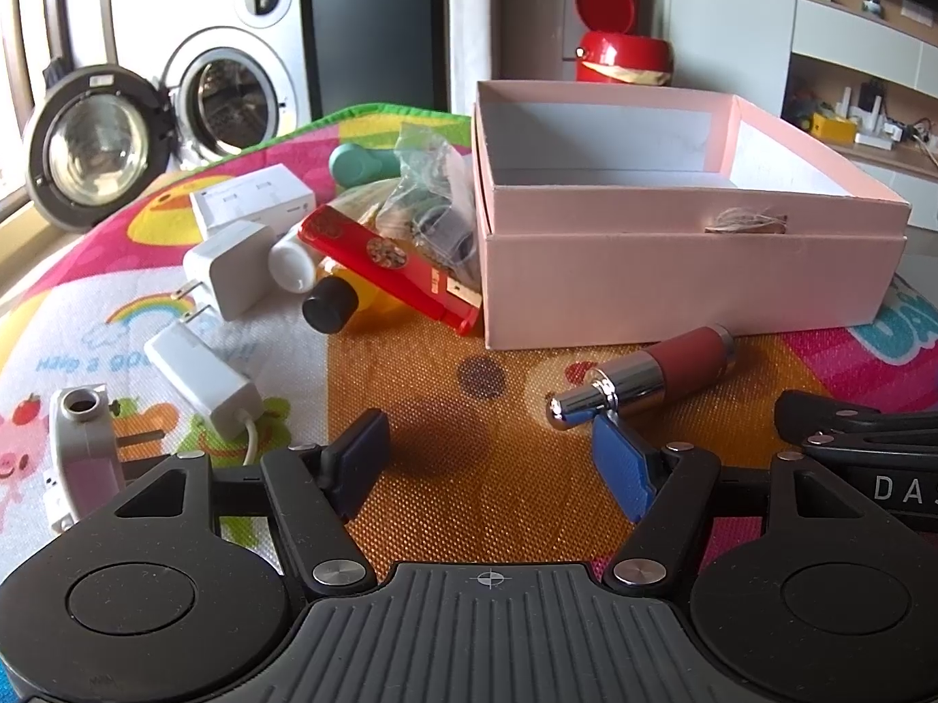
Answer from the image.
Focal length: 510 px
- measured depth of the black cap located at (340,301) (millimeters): 199
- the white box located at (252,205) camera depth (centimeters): 26
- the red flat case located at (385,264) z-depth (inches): 8
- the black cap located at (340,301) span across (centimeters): 2
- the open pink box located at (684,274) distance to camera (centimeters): 18
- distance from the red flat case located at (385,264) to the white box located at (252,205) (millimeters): 121
